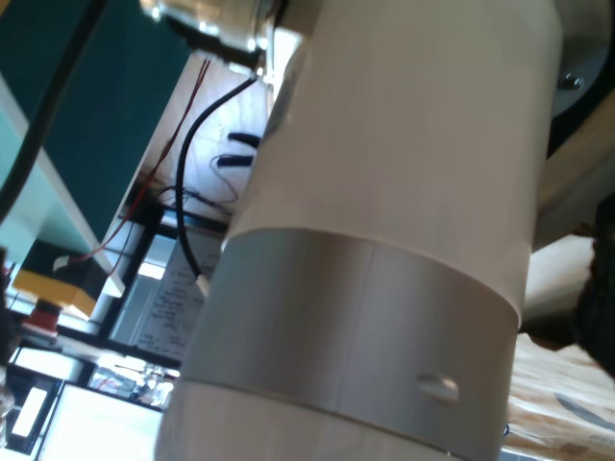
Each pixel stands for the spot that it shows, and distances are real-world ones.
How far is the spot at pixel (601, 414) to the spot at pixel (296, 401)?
~42.5cm
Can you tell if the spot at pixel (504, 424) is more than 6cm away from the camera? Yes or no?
Yes
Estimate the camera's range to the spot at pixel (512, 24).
~17.0cm
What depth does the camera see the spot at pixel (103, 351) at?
~187.5cm
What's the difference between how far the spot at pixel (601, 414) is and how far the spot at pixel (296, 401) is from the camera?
~33.8cm
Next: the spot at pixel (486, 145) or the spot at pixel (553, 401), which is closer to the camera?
The spot at pixel (486, 145)
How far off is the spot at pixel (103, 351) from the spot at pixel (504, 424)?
~189.0cm
